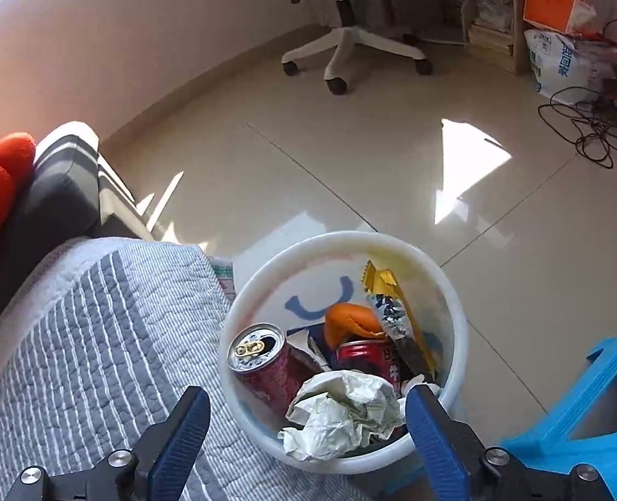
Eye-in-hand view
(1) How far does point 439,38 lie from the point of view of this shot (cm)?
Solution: 118.3 cm
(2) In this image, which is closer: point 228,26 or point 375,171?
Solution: Point 375,171
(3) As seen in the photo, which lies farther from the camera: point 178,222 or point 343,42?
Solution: Point 343,42
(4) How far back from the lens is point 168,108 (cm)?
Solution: 138.3 cm
